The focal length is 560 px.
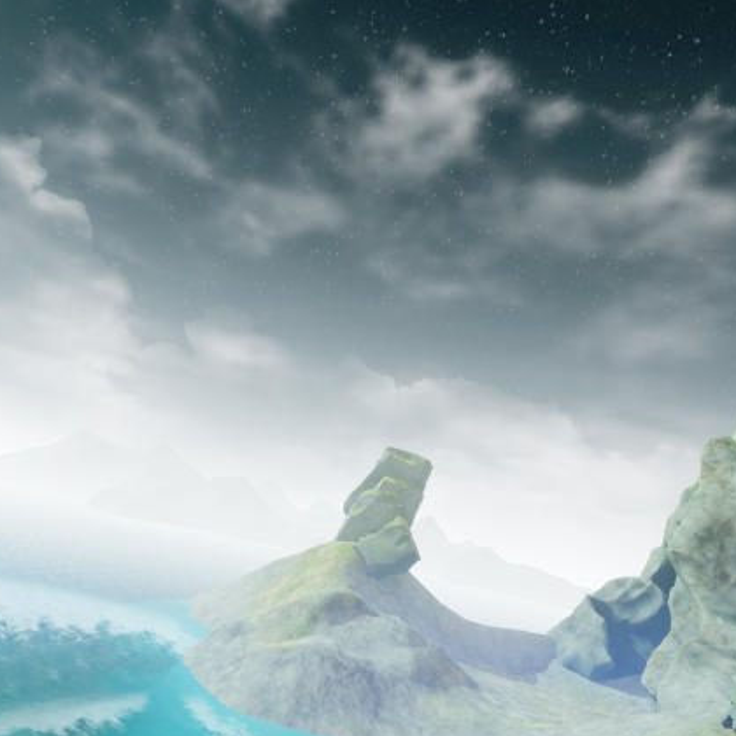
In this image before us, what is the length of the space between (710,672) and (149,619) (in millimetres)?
57560

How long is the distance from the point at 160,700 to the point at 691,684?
37.3 meters

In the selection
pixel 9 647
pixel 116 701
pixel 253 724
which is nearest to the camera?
pixel 253 724

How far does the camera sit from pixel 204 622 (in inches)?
2394

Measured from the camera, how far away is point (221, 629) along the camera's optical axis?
45.3 meters

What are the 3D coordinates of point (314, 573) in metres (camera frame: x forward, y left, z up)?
(62.57, 6.56, -24.21)

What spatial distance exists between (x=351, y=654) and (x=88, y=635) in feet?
125

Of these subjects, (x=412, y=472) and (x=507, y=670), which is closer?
(x=507, y=670)

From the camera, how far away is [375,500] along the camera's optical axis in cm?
7201

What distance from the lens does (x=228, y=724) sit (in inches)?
1375

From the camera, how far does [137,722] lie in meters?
37.0

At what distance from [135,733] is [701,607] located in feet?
136

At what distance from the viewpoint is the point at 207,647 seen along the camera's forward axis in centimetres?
4403

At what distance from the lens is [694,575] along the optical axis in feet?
149

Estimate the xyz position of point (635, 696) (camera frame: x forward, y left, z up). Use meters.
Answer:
(54.35, -24.60, -31.47)

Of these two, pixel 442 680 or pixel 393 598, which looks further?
pixel 393 598

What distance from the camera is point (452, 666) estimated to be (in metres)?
47.5

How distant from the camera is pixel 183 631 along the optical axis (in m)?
58.8

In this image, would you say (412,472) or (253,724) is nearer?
(253,724)

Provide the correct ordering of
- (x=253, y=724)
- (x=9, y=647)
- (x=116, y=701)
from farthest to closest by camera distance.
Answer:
1. (x=9, y=647)
2. (x=116, y=701)
3. (x=253, y=724)

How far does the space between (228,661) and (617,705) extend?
3682 centimetres

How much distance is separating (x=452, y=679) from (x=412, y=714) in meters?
7.24

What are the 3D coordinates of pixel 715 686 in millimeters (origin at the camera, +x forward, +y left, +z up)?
(37629, -21790, -20708)
